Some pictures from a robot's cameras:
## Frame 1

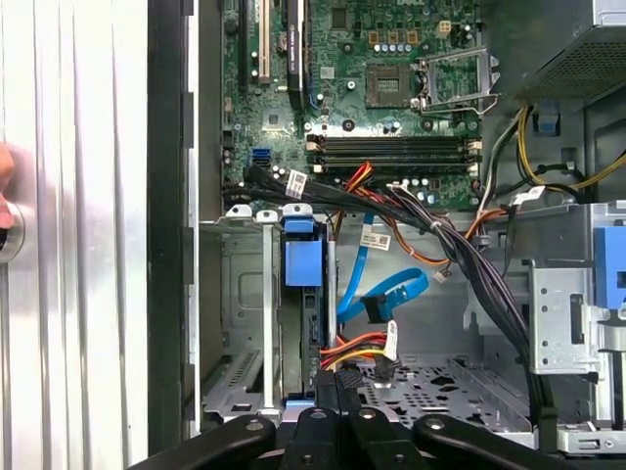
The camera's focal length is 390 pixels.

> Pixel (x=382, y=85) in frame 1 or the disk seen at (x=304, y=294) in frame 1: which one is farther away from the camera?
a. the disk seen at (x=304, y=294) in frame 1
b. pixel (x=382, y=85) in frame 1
b.
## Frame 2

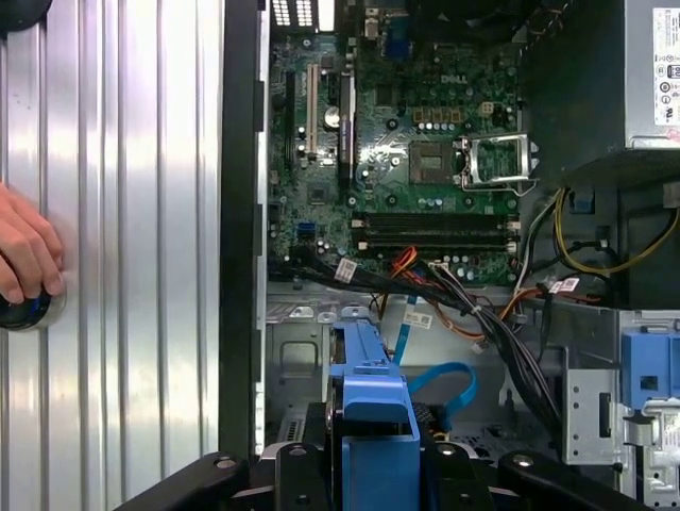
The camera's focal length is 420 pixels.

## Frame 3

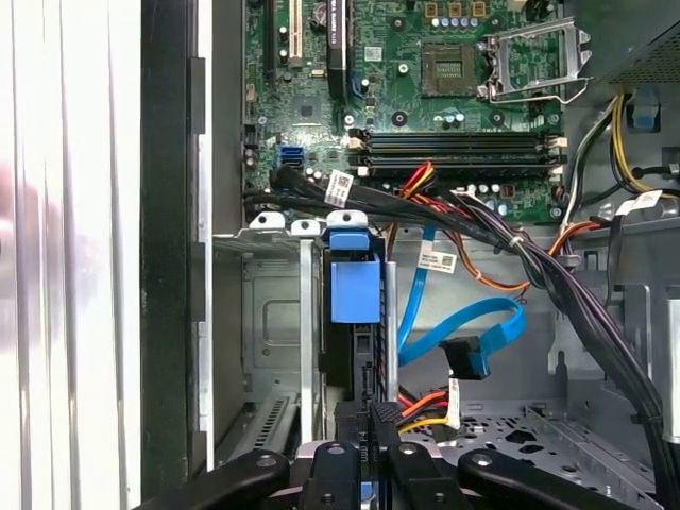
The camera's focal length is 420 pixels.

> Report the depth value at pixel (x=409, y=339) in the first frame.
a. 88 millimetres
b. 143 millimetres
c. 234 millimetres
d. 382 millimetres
d.
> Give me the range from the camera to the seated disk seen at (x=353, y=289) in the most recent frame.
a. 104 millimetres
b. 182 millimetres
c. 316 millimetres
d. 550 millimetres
b.
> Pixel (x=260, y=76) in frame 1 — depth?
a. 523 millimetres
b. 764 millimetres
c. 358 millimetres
c.
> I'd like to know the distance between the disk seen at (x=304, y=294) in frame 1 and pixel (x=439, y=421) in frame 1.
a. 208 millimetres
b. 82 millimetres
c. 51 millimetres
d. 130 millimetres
d.
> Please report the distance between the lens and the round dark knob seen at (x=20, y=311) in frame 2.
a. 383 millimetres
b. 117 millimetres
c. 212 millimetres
a.
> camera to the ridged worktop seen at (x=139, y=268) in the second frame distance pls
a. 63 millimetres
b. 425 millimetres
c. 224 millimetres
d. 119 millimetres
b.
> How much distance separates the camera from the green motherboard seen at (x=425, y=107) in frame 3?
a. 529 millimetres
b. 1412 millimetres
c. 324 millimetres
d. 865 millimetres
c.
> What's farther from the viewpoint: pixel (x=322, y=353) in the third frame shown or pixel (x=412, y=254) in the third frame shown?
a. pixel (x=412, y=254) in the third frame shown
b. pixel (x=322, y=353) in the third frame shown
a.
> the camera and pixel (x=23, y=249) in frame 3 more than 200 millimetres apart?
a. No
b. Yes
b.
